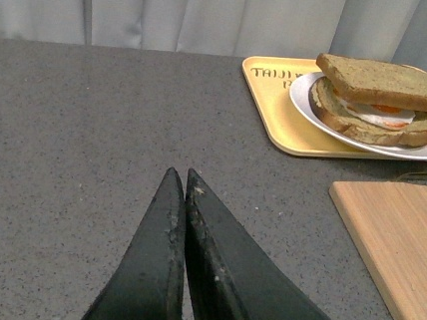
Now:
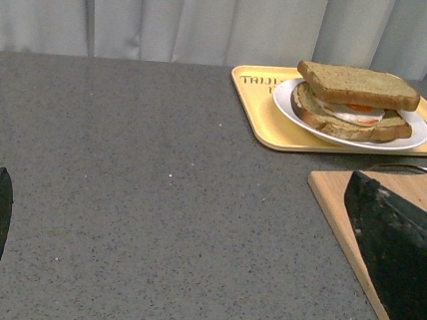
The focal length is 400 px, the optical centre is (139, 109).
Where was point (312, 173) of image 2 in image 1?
[335, 184]
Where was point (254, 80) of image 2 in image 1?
[267, 72]
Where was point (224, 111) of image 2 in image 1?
[234, 108]
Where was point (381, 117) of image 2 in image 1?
[411, 119]
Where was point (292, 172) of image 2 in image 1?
[311, 182]
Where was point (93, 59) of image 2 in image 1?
[90, 47]
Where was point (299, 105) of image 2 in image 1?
[319, 104]
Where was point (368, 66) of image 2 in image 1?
[391, 58]
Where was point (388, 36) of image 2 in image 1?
[413, 26]
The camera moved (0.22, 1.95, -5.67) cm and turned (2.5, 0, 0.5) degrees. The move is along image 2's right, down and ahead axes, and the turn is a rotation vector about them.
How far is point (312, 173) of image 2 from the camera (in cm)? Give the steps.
Match in image 1: (335, 184)
Lens distortion: small
With the camera's turn undone = (335, 184) rotated by (-2.5, 0, -0.5) degrees = (338, 200)
Shift in y = 200 - 173 = 27 px
Pixels from centre = 200 - 109 = 91 px
Depth = (focal length * move down - pixels from centre * move ahead) / shift = (400 * 1.95 - 91 * (-5.67)) / 27 = (780 - (-515.97)) / 27 = 1295.97 / 27 = 48.0 cm
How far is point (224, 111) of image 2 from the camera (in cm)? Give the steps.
Match in image 1: (234, 108)
Lens distortion: small
With the camera's turn undone = (234, 108) rotated by (-2.5, 0, -0.5) degrees = (234, 125)
Shift in y = 125 - 111 = 14 px
Pixels from centre = 125 - 109 = 16 px
Depth = (focal length * move down - pixels from centre * move ahead) / shift = (400 * 1.95 - 16 * (-5.67)) / 14 = (780 - (-90.72)) / 14 = 870.72 / 14 = 62.2 cm
